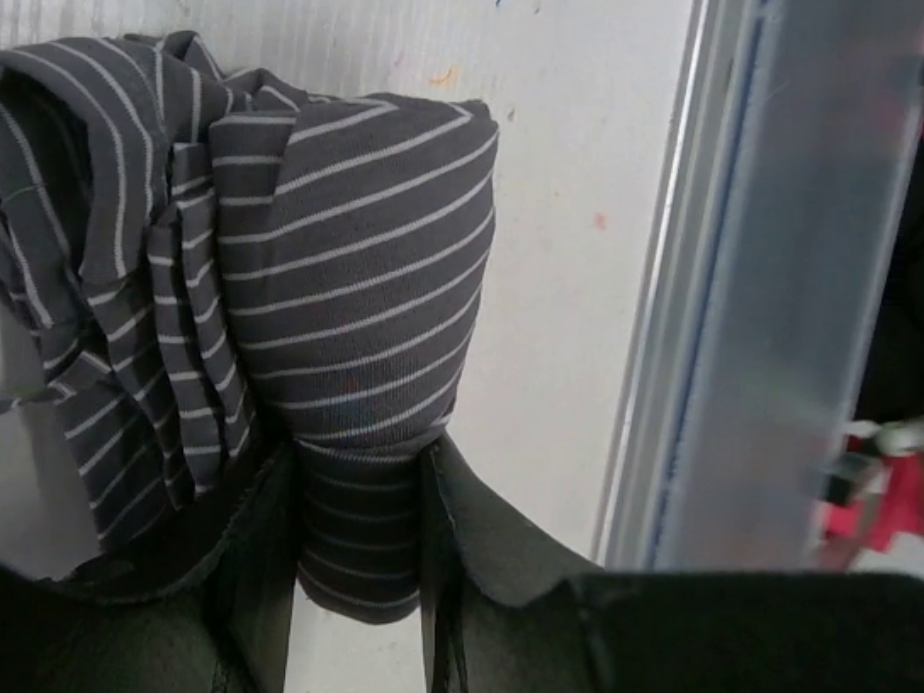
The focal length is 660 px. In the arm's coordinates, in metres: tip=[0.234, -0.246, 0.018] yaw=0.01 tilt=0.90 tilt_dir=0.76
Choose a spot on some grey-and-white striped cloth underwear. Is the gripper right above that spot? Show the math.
Grey-and-white striped cloth underwear: at (238, 252)
Spot straight below the gripper: (314, 407)
Offset right in the image ≈ -0.034 m
Offset up in the image ≈ 0.044 m
Image right, in the arm's axes = (cos(yaw), sin(yaw)) = (cos(0.01), sin(0.01)) = (1.000, 0.010)
Image up, in the arm's axes = (-sin(yaw), cos(yaw)) = (-0.010, 1.000)
Move = offset right × image right + offset up × image up = -0.034 × (1.000, 0.010) + 0.044 × (-0.010, 1.000) = (-0.034, 0.044) m
Target = tip + move = (0.234, -0.246) + (-0.034, 0.044) = (0.200, -0.202) m
Length of the move = √((-0.034)² + 0.044²) = 0.056 m
Lined up (within 0.02 m)? 0.056 ≥ 0.02, so no
